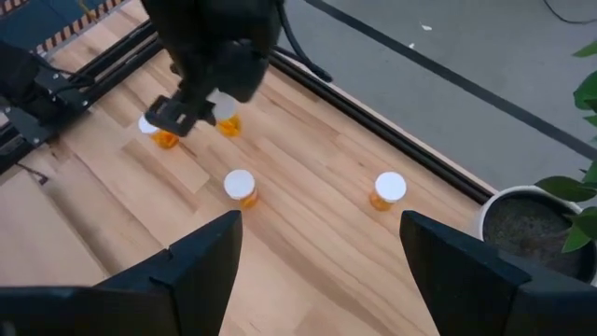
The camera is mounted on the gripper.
How far does the camera sit from the spot at (469, 15)?
=> 180.2 cm
i need the depth for the spot at (387, 68)
=> 167.2 cm
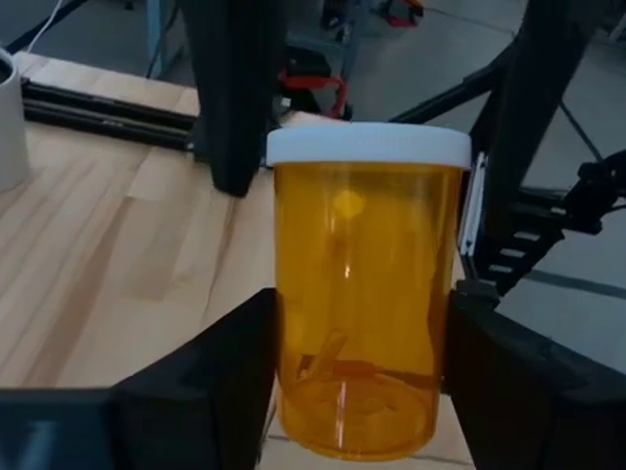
How far does the camera sit from the spot at (513, 218)?
=> 70.2 cm
i need the depth for the spot at (287, 170)
=> 9.0 cm
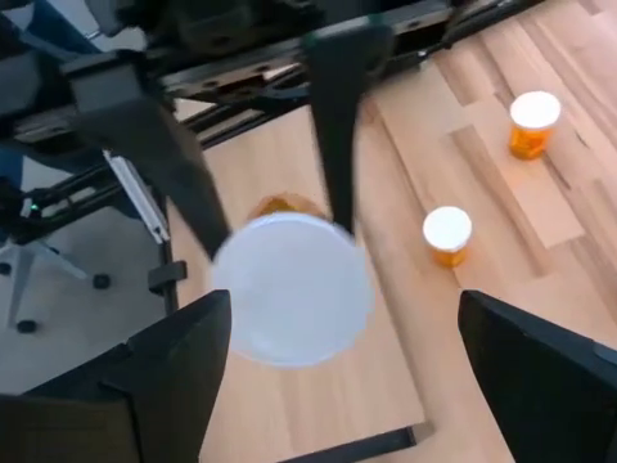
How far does the camera sit from the spot at (420, 332)?
=> 43.3 cm
i need the depth for the spot at (225, 40)
=> 14.5 cm
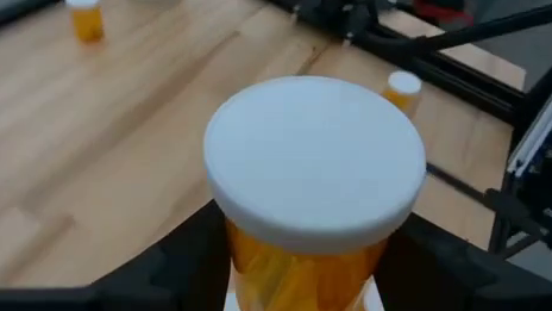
How far does the camera sit from the spot at (143, 216)?
=> 42.1 cm
i need the depth for the spot at (413, 293)
=> 7.8 cm
